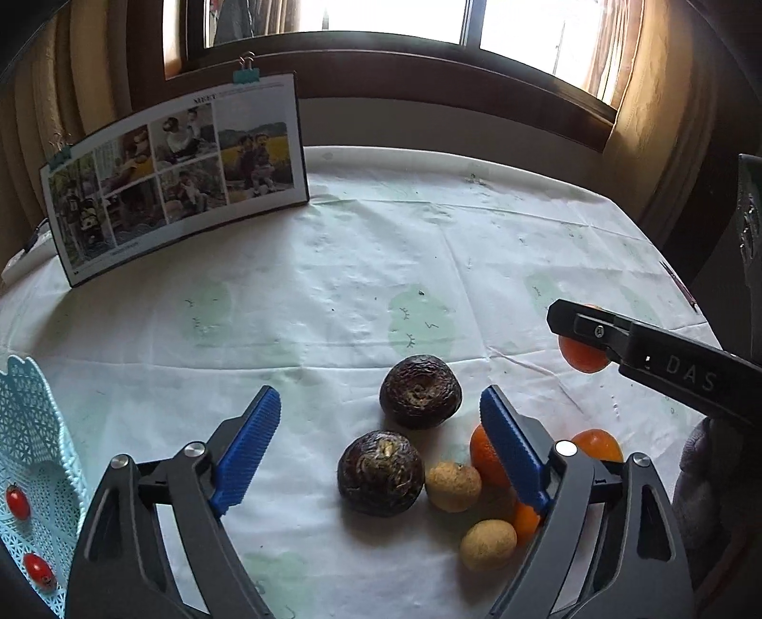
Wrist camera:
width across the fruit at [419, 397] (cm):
4.0
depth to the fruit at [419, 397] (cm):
13.9
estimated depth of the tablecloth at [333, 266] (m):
0.222
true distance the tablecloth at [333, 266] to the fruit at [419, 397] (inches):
5.0
